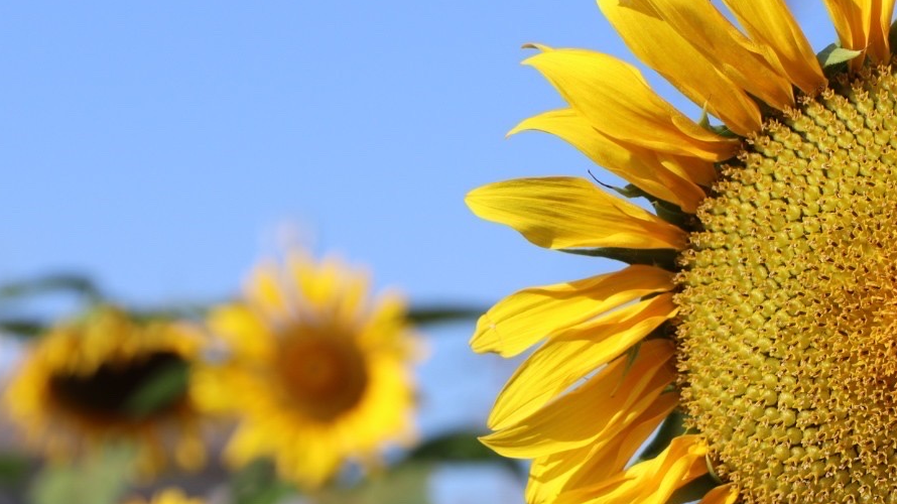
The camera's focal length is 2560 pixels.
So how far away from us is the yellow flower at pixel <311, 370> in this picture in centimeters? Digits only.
186.3
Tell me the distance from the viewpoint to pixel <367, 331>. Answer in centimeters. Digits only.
188.4
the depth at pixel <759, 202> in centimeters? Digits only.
83.0
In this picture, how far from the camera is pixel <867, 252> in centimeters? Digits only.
82.2
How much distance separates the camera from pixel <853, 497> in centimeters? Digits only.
81.7
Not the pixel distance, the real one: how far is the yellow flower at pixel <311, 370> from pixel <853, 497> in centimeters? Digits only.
107.5
